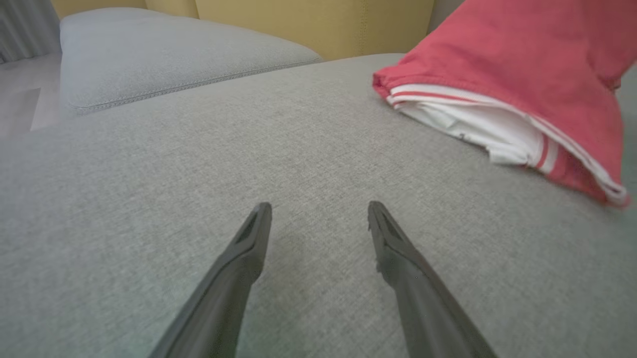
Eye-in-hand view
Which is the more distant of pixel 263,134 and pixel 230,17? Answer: Pixel 230,17 is further away.
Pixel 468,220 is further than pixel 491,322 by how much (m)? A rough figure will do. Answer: by 0.04 m
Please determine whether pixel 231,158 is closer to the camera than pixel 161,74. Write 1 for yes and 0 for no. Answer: 1
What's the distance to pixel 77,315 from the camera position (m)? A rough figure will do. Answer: About 0.08 m.
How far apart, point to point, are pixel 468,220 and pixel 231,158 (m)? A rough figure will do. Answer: 0.14 m or so.
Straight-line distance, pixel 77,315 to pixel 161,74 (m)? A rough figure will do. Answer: That's roughly 0.45 m.
